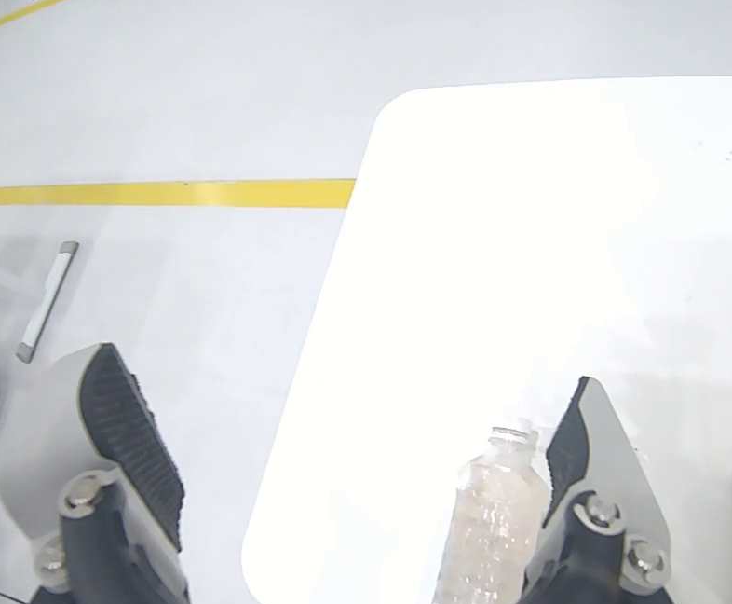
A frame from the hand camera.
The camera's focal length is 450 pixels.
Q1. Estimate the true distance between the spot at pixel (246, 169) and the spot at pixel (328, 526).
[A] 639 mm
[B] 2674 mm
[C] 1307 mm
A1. C

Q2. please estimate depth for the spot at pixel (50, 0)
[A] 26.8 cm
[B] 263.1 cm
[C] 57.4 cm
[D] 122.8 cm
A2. B

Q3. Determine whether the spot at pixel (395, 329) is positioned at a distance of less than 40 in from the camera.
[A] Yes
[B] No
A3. A

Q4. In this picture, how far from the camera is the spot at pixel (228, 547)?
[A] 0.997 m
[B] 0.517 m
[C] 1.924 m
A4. A

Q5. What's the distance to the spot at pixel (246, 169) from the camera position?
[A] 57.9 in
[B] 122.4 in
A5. A

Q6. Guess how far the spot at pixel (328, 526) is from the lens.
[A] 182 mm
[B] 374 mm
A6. B

